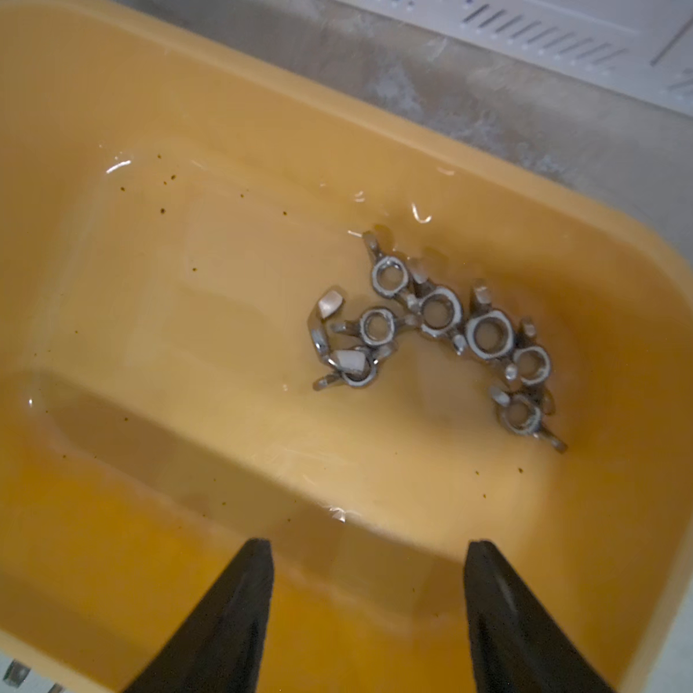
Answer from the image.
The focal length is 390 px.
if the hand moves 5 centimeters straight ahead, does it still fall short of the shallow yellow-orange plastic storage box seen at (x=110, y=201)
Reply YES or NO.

YES

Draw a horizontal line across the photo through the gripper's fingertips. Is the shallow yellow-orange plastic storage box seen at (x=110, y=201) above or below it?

Above

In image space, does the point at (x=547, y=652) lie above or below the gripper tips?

Below

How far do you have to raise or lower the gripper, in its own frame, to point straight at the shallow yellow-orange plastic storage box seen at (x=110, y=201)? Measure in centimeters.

Up 6 centimeters

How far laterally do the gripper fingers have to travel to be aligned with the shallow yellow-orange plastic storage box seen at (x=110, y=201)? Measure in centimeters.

Left 11 centimeters

